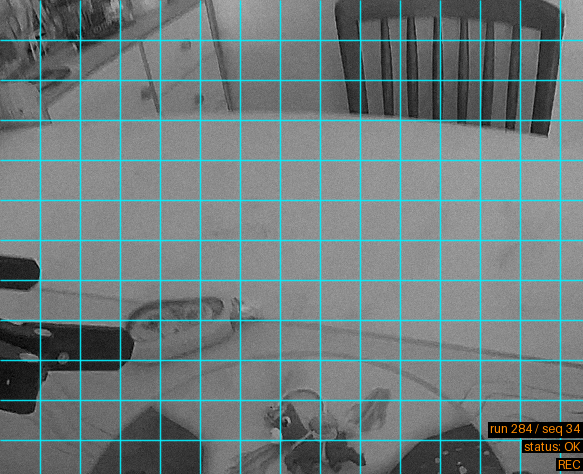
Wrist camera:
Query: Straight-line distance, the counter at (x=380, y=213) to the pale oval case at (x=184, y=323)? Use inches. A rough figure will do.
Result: 7 inches.
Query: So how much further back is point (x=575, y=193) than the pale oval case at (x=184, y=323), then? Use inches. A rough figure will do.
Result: 3 inches.
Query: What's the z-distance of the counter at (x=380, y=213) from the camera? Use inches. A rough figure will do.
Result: 17 inches.
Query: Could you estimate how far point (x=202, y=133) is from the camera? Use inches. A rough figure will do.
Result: 24 inches.
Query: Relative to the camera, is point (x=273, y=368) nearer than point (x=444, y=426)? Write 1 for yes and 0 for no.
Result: 0
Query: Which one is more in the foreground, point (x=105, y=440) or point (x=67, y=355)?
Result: Point (x=67, y=355).
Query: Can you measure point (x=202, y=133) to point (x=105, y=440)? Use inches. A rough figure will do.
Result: 15 inches.
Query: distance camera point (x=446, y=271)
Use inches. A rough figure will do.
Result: 15 inches.
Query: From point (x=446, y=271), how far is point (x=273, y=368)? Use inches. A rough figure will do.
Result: 6 inches.
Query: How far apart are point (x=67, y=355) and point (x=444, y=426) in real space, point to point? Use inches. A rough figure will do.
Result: 8 inches.
